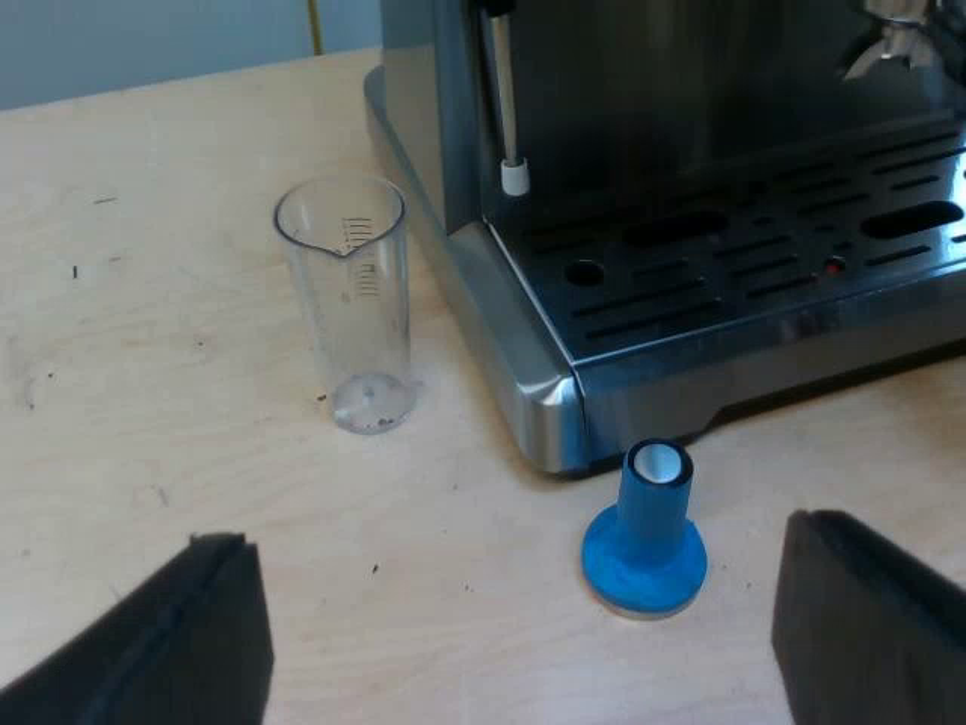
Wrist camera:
Between the drip tray and the blue tamper, what's closest to the camera?
the blue tamper
Quick check: the blue tamper wider than 3 centimetres?
yes
Depth reading at the espresso machine?
roughly 45.7 centimetres
